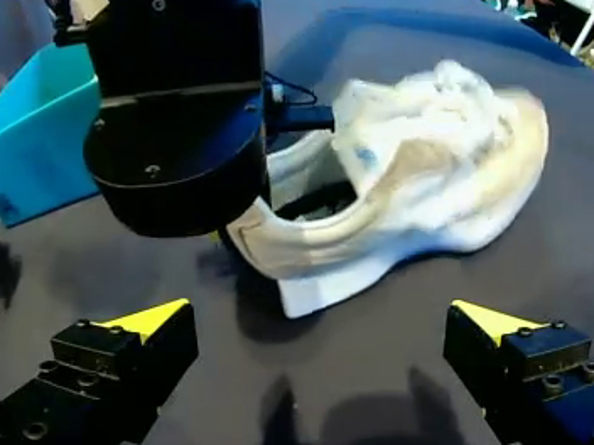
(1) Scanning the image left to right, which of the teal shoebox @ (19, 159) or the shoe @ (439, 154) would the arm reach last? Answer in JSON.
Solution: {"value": "the shoe"}
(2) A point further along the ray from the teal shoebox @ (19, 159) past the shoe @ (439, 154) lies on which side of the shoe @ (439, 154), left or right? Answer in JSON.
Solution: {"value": "right"}
